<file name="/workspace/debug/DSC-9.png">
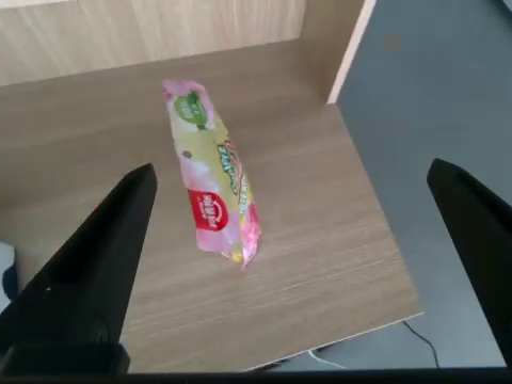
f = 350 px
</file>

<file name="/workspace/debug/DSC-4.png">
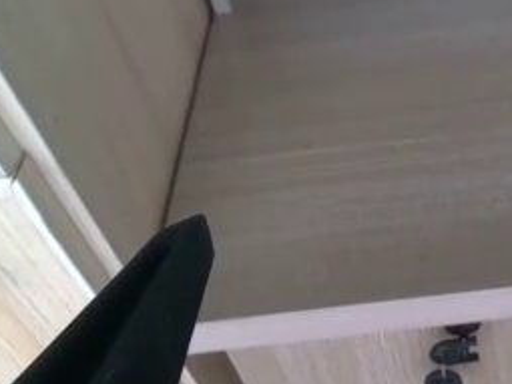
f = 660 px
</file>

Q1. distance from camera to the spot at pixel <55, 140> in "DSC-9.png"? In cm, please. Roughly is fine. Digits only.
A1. 51

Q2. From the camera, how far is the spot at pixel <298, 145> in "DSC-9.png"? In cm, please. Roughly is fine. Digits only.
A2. 54

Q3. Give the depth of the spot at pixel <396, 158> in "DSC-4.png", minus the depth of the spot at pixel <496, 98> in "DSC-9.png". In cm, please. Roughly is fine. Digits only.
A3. -125

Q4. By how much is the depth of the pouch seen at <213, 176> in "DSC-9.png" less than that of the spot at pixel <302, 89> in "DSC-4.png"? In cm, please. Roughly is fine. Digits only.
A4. 20

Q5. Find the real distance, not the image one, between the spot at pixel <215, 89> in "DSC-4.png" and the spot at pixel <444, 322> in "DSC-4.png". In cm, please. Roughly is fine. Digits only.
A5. 26

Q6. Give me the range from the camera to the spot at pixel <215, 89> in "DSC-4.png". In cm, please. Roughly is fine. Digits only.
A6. 52

